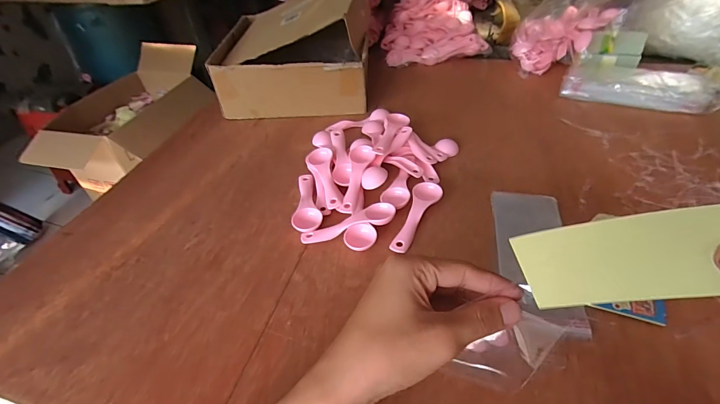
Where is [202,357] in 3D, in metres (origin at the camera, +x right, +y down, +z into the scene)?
(-0.147, 0.145, 0.332)

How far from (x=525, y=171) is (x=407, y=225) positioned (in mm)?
199

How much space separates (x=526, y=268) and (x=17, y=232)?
279.0cm

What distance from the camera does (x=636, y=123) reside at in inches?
22.30

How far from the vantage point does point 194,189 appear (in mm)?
520

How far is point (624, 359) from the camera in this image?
0.306 meters

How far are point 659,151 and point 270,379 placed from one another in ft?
1.935

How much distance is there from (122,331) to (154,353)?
0.175ft

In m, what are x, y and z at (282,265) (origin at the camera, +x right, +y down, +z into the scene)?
(-0.089, 0.072, 0.407)

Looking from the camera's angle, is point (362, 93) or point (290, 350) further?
point (362, 93)

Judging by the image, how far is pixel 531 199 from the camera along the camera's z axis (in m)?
0.456

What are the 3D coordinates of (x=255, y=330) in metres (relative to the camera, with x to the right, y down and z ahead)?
(-0.102, 0.126, 0.350)

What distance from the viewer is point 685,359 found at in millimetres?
304

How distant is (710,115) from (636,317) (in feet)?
1.472

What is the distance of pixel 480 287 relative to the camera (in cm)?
23.7

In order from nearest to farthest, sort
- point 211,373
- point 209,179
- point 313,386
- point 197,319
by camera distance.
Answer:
point 313,386 → point 211,373 → point 197,319 → point 209,179

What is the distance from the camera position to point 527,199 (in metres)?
0.455

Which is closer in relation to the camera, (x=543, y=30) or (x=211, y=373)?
(x=211, y=373)

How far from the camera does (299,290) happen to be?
382 mm

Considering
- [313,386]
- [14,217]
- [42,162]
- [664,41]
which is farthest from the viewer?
[14,217]

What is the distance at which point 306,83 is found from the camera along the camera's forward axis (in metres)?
0.609

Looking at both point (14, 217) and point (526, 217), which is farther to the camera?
point (14, 217)

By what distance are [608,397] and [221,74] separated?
65.9cm
